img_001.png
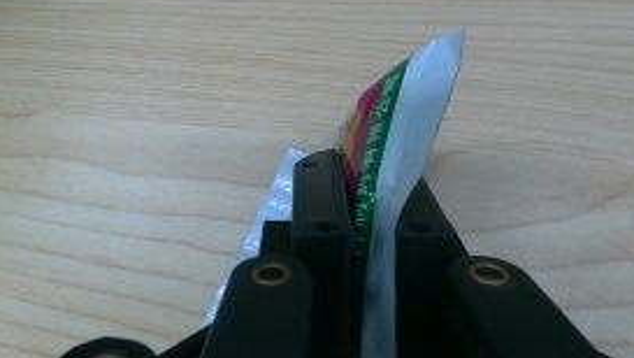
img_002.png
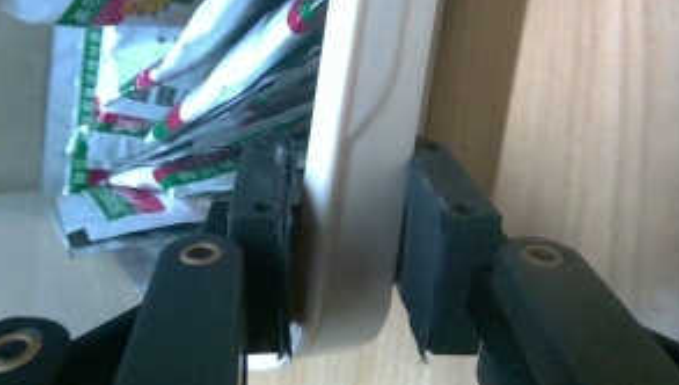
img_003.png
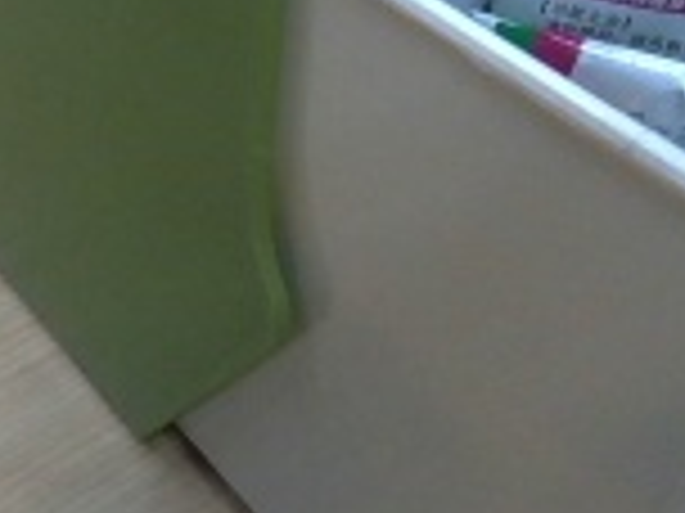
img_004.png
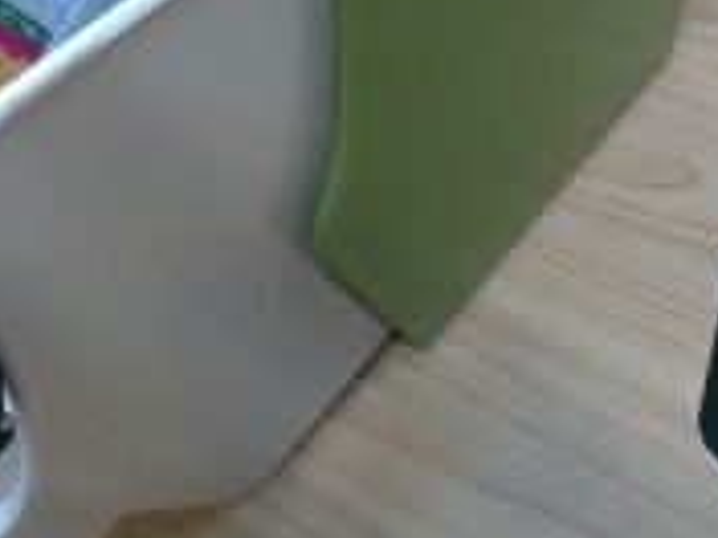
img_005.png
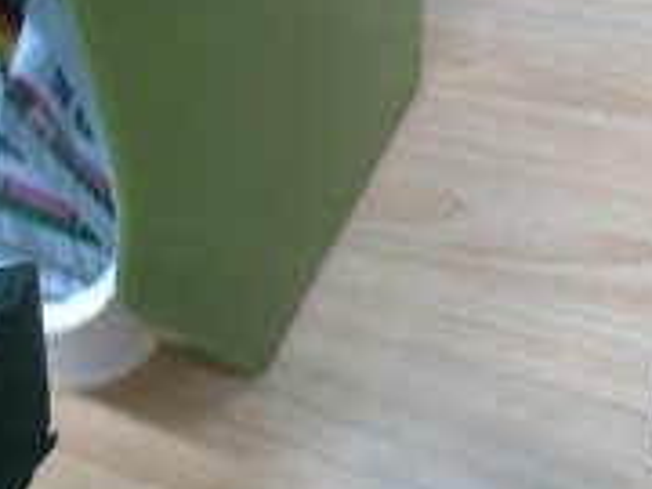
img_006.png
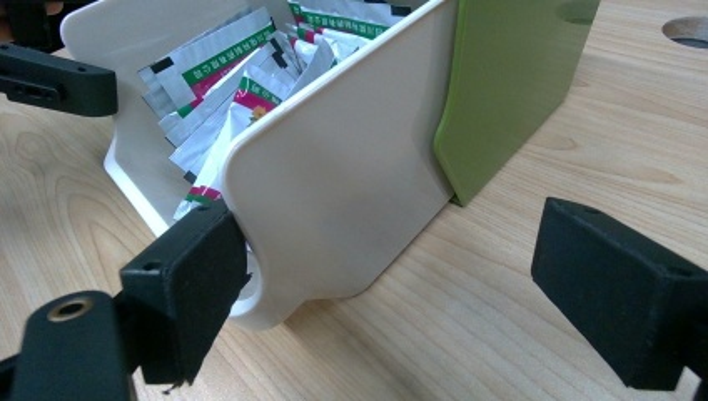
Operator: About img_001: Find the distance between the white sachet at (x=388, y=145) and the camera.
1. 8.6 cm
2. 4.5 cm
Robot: 1
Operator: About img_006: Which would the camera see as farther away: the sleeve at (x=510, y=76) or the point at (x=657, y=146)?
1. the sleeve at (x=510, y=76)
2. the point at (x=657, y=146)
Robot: 2
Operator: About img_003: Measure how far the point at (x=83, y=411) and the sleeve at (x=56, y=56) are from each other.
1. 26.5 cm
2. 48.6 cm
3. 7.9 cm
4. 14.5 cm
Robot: 3
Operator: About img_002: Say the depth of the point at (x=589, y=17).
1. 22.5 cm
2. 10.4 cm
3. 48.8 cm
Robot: 2
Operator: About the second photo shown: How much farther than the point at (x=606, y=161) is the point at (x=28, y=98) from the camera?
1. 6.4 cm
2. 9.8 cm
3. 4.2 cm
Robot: 1
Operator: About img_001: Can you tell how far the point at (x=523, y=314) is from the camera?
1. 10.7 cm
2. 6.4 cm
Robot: 2
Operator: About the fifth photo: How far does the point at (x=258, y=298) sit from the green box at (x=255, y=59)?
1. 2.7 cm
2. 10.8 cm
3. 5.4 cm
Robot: 3
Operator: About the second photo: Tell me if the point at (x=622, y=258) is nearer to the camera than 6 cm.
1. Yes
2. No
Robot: 2
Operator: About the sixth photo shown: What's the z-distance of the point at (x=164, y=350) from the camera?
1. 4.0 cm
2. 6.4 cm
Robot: 2
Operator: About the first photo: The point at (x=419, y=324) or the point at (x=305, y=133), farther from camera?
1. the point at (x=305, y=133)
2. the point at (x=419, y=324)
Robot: 1
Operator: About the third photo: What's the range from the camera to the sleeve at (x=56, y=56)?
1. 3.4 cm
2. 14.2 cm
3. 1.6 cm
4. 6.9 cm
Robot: 2
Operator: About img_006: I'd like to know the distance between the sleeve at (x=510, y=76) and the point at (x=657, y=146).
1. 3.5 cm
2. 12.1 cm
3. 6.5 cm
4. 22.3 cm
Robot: 2
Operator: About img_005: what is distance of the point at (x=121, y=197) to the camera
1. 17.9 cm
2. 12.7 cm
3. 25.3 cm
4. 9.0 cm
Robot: 2
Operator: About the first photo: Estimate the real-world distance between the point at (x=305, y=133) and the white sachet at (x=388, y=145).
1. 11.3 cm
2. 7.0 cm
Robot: 2
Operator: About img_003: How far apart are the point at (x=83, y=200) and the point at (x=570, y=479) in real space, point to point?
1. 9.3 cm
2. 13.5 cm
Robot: 1
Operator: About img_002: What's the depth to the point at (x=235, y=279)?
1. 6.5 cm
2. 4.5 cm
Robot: 1
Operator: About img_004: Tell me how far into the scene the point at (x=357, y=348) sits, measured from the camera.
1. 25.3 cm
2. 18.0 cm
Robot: 2
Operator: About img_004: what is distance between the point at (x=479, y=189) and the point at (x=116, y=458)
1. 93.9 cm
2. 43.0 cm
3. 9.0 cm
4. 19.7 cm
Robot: 3
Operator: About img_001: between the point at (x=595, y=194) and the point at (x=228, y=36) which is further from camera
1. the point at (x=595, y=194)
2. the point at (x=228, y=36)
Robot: 2
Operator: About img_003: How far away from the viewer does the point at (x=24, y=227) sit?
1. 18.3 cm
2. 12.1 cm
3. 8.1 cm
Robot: 1
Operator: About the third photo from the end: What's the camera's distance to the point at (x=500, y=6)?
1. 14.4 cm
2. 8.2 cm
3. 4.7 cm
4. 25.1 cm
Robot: 1
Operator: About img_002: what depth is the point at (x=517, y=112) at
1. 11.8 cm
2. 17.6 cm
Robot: 1
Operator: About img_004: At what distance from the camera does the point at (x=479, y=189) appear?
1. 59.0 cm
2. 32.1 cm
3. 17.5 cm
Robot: 3
